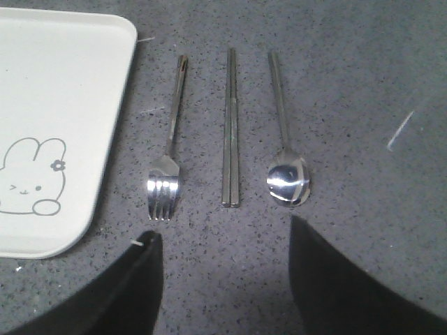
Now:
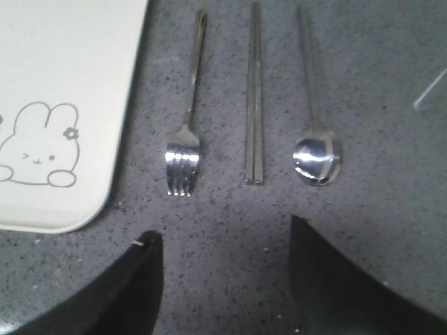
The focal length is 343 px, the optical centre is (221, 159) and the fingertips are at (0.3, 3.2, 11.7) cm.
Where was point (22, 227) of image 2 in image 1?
[4, 253]
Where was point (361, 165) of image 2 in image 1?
[329, 186]
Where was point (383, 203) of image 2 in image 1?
[352, 220]
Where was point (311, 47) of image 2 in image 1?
[281, 85]
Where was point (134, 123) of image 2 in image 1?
[118, 155]
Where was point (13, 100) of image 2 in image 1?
[5, 136]
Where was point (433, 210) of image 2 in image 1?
[398, 225]
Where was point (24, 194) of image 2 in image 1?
[9, 223]
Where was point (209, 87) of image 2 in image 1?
[189, 121]
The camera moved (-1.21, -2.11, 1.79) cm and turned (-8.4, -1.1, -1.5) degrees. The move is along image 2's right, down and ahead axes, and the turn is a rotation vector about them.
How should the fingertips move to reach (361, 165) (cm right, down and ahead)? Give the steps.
Same point in image 1: (329, 186)
Lens distortion: small
Corrected for the turn = (329, 186) rotated by (8.4, 1.1, 1.5) degrees = (336, 139)
Disparity in y = 139 - 165 = -26 px
Pixels from centre = 139 - 159 = -20 px
Depth = (focal length × move down - pixels from centre × move ahead) / disparity = (343 × (-2.11) - (-20) × 1.79) / (-26) = (-723.73 - (-35.8)) / (-26) = -687.93 / (-26) = 26.5 cm
Right of the camera = (x - centre x) × depth / focal length = (361 - 221) × 26.5 / 343 = 10.8 cm
Down from the camera = (y - centre y) × depth / focal length = (165 - 159) × 26.5 / 343 = 0.5 cm
Offset = (right, down, depth) - fingertips = (10.8, 0.5, 26.5) - (0.3, 3.2, 11.7) = (10.5, -2.7, 14.8) cm
Between the fingers? no
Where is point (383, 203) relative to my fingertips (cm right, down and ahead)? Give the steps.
Same point in image 1: (352, 220)
Lens distortion: small
Corrected for the turn = (352, 220) rotated by (8.4, 1.1, 1.5) degrees = (356, 173)
Disparity in y = 173 - 203 = -30 px
Pixels from centre = 173 - 159 = 14 px
Depth = (focal length × move down - pixels from centre × move ahead) / disparity = (343 × (-2.11) - 14 × 1.79) / (-30) = (-723.73 - 25.06) / (-30) = -748.79 / (-30) = 25.0 cm
Right of the camera = (x - centre x) × depth / focal length = (383 - 221) × 25.0 / 343 = 11.8 cm
Down from the camera = (y - centre y) × depth / focal length = (203 - 159) × 25.0 / 343 = 3.2 cm
Offset = (right, down, depth) - fingertips = (11.8, 3.2, 25.0) - (0.3, 3.2, 11.7) = (11.5, 0.0, 13.3) cm
Between the fingers? no
